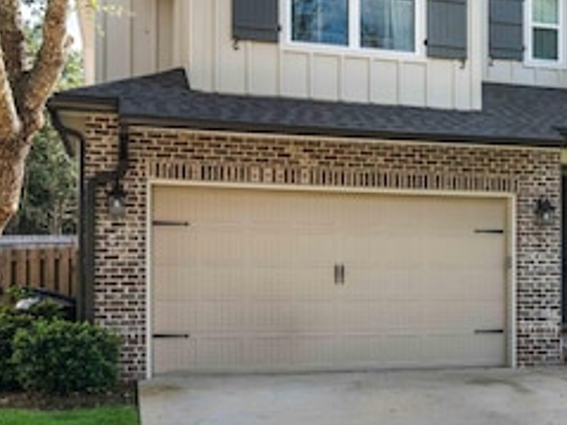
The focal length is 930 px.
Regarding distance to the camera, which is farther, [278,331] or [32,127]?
[278,331]

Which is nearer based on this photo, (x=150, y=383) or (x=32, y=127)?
(x=32, y=127)

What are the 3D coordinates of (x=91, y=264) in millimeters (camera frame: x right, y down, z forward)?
(-2066, 556, 10600)

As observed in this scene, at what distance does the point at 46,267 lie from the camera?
47.5ft

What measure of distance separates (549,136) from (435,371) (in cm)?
318

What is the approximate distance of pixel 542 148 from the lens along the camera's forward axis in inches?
447

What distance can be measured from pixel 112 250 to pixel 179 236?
76 cm

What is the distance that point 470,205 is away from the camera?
11551 mm

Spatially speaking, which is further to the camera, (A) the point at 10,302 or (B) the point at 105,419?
(A) the point at 10,302

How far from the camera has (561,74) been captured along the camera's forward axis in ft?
45.3

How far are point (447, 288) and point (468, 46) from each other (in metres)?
3.12

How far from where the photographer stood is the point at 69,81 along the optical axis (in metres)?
32.9

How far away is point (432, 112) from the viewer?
11392mm

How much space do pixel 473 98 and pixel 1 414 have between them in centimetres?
658

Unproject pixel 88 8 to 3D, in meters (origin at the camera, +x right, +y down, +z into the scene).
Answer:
(-2.71, -2.89, 13.42)

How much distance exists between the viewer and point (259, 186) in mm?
10829

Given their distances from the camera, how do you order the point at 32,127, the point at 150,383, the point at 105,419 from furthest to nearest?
the point at 150,383 > the point at 105,419 > the point at 32,127

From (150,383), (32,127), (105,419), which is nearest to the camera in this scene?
(32,127)

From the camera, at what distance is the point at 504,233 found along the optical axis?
1161 cm

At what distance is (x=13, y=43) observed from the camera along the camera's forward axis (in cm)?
759

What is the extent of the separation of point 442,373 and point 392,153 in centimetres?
268

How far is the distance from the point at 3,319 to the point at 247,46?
4.08m

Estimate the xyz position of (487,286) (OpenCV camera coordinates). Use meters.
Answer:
(2.59, 0.93, 11.59)
